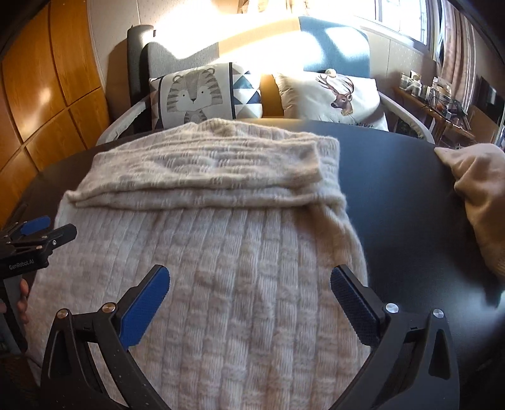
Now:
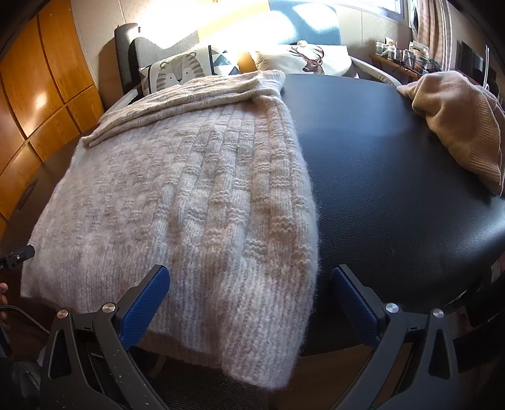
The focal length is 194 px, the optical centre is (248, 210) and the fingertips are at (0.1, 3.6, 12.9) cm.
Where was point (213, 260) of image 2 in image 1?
out of view
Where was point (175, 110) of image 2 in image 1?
[190, 202]
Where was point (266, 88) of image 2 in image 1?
[331, 191]
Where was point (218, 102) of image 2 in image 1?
[258, 203]
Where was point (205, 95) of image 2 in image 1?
[239, 183]
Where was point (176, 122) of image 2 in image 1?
[192, 231]
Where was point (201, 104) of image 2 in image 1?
[232, 202]
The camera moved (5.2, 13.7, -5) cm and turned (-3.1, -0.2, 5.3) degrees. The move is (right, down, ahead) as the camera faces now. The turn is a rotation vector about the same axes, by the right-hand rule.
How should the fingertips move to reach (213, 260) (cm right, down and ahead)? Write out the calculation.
Same point in image 1: out of view, so can't triangulate
Depth: about 11.0 cm
Right of the camera: about -2.1 cm
Down from the camera: about 3.0 cm
From the fingertips = (right, down, depth) - fingertips = (-2.1, 3.0, 11.0) - (0.1, 3.6, 12.9) = (-2.2, -0.6, -1.9) cm
Would closing now pinch that exact spot? maybe
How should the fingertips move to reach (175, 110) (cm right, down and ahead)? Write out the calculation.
Same point in image 1: (190, 202)
Lens distortion: too large to triangulate
Depth: about 26.3 cm
Right of the camera: about -11.7 cm
Down from the camera: about -15.8 cm
From the fingertips = (right, down, depth) - fingertips = (-11.7, -15.8, 26.3) - (0.1, 3.6, 12.9) = (-11.8, -19.4, 13.4) cm
Would closing now pinch that exact spot? no
